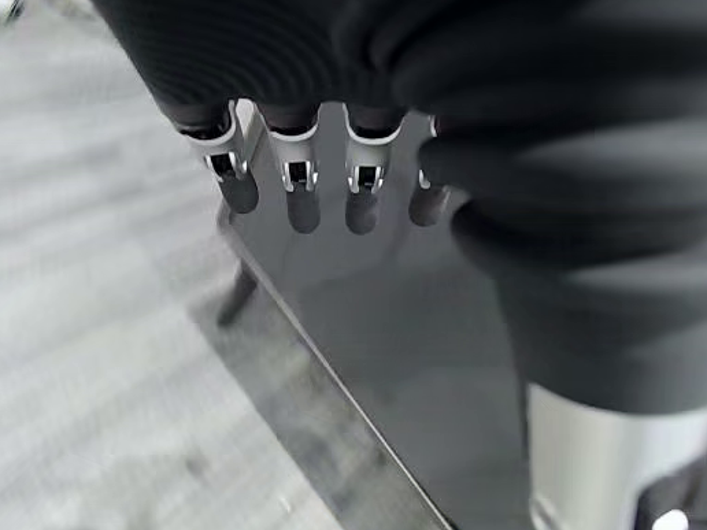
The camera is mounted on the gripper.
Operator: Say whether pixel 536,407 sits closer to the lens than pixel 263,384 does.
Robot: yep
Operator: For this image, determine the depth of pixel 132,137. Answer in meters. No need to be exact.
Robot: 0.73 metres
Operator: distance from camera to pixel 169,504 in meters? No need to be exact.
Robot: 0.51 metres
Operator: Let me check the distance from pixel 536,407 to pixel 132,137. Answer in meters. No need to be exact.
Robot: 0.81 metres
